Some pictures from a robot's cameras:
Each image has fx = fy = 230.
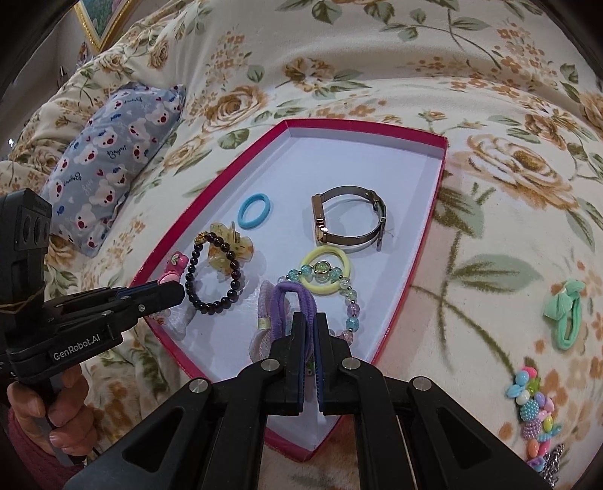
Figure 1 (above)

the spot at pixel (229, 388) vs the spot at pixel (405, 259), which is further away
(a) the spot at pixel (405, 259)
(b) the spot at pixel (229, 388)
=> a
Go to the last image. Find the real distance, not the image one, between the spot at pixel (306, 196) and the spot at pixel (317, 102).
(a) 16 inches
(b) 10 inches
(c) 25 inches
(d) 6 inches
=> b
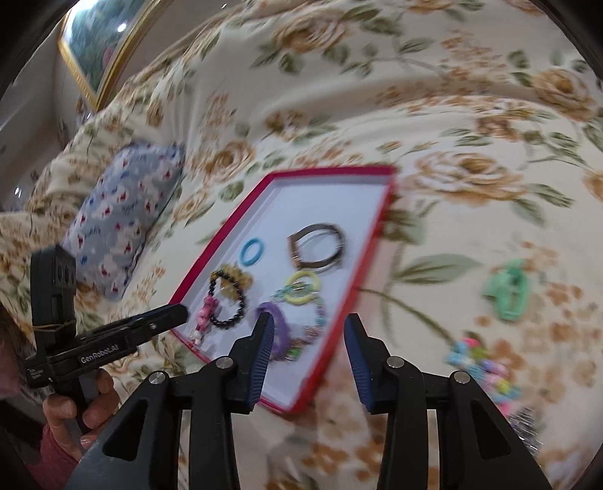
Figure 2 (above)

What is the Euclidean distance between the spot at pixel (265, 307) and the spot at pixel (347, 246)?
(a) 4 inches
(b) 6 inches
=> a
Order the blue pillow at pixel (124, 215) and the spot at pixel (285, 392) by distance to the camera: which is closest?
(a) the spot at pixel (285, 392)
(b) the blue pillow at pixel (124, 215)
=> a
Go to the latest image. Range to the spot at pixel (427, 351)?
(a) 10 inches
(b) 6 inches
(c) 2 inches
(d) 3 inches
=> b
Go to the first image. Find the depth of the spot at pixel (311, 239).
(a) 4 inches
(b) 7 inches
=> b
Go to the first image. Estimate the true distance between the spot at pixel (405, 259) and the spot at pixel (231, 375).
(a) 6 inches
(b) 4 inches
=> a
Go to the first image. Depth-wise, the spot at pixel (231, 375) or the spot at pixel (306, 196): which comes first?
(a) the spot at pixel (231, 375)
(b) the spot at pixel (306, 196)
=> a
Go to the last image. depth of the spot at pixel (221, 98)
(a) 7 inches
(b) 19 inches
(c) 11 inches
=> b
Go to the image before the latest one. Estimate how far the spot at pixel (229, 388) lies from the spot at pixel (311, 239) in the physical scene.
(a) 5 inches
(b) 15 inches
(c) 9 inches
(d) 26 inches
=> a
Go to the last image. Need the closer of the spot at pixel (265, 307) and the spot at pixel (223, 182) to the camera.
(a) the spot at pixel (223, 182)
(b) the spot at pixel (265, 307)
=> b
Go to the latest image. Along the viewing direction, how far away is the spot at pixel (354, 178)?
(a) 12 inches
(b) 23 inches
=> a
